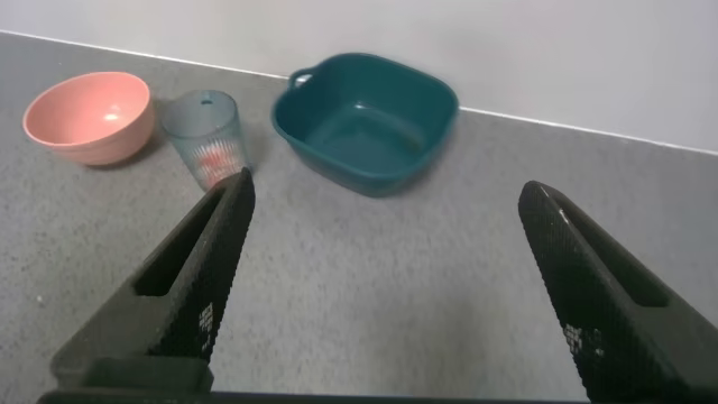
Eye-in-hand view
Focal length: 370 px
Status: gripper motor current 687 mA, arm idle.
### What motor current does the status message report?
687 mA

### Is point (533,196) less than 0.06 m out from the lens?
No.

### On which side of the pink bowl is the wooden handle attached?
The pink bowl has no wooden handle; it is a plain, smooth bowl.

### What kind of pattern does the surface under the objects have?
It is grey with a fine, mottled speckle.

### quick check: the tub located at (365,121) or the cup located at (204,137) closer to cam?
The cup.

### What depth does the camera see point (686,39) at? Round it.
Approx. 0.45 m.

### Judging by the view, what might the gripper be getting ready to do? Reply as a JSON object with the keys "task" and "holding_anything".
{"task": "picking up or moving containers on a surface", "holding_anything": false}

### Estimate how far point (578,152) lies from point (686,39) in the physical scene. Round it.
Approx. 0.17 m.

